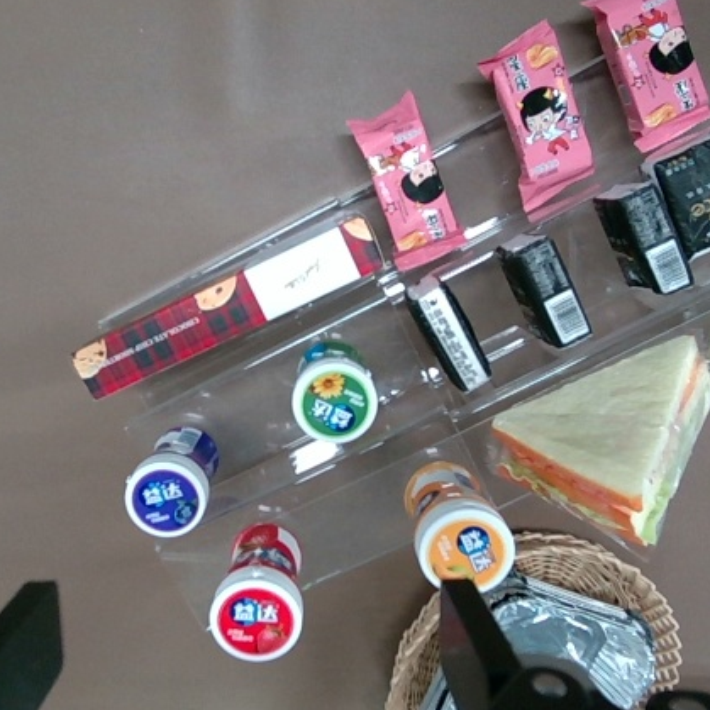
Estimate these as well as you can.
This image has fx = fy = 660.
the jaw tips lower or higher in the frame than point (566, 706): higher
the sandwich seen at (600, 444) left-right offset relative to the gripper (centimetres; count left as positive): -18
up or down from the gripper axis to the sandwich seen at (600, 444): down
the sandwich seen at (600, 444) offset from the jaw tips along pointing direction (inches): 8
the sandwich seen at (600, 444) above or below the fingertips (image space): above
